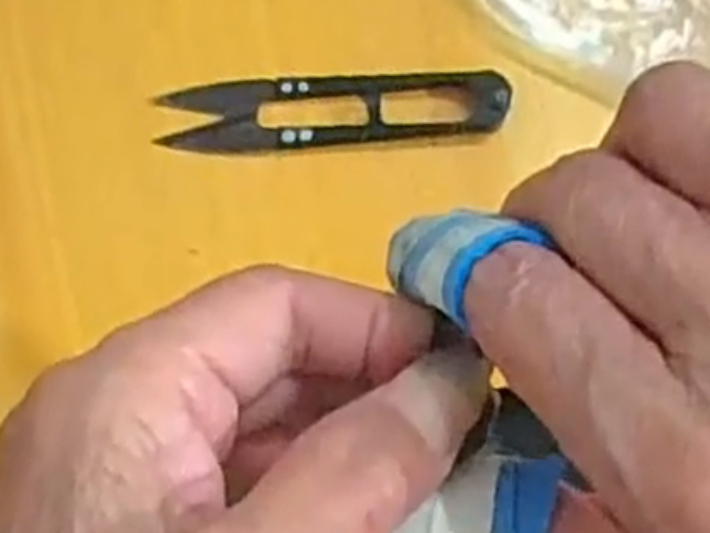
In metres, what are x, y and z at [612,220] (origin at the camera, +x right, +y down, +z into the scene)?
(0.040, -0.007, 0.180)

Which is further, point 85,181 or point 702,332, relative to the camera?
point 85,181

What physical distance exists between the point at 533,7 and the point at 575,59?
0.020 m

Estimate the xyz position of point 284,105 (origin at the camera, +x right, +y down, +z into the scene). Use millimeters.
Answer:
(-21, -48, 342)

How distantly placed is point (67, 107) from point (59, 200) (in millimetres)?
29

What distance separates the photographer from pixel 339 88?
1.132ft

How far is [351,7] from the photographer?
35.0 cm

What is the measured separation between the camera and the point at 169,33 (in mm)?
345

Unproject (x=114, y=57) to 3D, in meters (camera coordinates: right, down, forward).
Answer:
(-0.073, -0.063, 0.343)

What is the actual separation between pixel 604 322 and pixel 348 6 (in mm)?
200

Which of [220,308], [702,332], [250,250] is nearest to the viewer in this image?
[702,332]

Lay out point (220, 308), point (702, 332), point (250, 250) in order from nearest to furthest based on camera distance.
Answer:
point (702, 332) → point (220, 308) → point (250, 250)

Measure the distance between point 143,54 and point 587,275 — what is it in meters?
0.201

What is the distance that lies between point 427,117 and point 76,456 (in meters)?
0.201

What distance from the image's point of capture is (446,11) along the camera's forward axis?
0.350 m

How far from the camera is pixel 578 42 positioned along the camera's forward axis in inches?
13.75

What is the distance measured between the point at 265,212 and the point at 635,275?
0.564 feet

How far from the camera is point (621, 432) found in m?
0.165

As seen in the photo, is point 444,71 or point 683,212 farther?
point 444,71

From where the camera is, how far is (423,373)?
19.9 cm

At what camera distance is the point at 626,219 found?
179 millimetres

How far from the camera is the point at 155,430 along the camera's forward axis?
17.1 centimetres

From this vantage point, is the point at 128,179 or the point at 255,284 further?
the point at 128,179
